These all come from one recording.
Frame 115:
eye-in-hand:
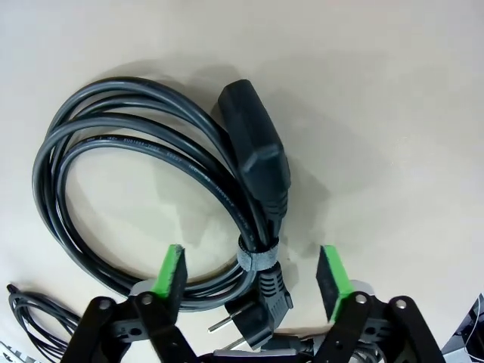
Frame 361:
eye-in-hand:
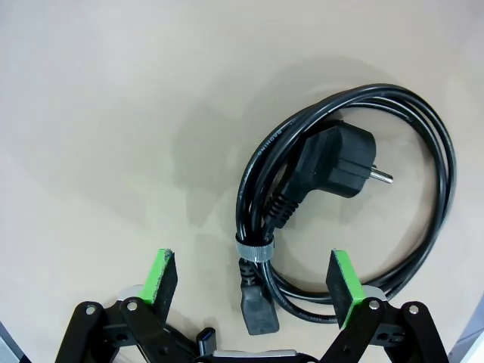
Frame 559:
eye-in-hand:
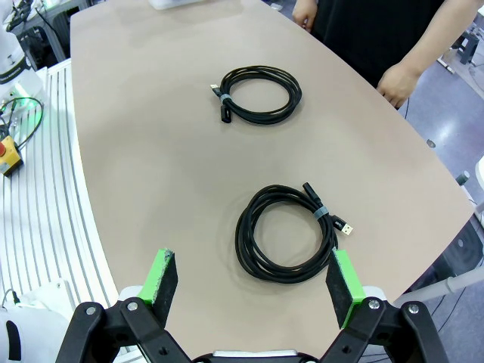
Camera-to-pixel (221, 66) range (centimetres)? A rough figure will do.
54 centimetres
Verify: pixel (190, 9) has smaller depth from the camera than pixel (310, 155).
no
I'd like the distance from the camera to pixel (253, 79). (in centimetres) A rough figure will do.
52 centimetres
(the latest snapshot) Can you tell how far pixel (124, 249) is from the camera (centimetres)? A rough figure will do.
34 centimetres
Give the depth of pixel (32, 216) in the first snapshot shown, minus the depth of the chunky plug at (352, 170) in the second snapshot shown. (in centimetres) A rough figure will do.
4 centimetres
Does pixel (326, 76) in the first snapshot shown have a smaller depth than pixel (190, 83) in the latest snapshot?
yes
